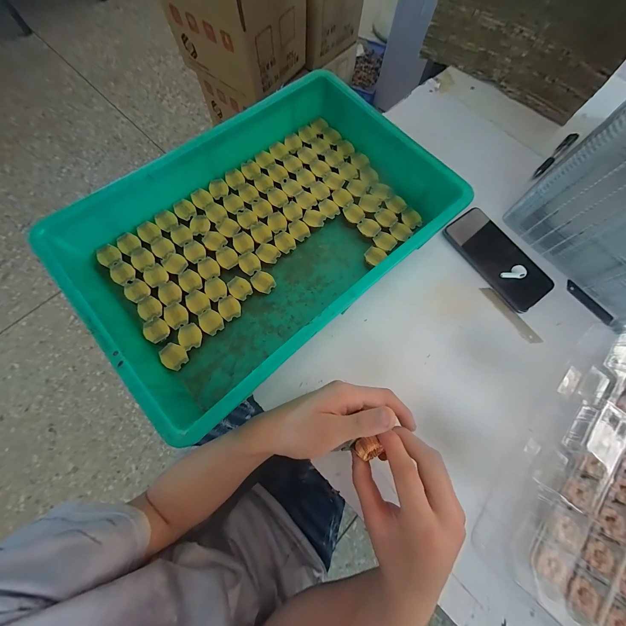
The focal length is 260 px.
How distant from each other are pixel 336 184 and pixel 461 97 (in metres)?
0.335

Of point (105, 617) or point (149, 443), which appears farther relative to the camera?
point (149, 443)

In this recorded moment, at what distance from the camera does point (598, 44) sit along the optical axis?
1.274 feet

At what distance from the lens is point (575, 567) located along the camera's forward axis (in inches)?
9.93

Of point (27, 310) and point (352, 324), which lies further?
point (27, 310)

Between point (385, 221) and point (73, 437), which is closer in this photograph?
point (385, 221)

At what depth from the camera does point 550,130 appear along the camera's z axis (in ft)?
1.549

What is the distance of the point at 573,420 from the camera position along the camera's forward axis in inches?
11.85

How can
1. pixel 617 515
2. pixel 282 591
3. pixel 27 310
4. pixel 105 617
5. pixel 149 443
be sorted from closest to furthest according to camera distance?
1. pixel 105 617
2. pixel 617 515
3. pixel 282 591
4. pixel 149 443
5. pixel 27 310

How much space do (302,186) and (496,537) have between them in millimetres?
479

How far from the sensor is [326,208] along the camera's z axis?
373 millimetres

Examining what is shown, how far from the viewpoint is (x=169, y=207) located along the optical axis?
1.155 feet

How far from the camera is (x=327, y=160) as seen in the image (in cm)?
39.4

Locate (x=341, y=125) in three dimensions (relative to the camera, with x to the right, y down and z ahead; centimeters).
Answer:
(4.3, -28.3, 39.7)

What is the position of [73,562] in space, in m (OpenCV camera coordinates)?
(-0.195, 0.203, 0.215)

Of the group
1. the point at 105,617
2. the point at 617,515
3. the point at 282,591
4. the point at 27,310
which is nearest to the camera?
the point at 105,617

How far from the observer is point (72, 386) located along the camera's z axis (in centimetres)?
102.3

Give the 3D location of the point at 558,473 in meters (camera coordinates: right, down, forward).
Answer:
(0.271, 0.177, 0.290)

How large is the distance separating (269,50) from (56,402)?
1.422 m

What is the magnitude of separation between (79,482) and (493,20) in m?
1.612

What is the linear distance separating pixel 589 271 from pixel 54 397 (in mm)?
1582

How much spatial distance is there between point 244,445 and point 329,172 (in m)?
0.374

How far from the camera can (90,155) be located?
131.3cm
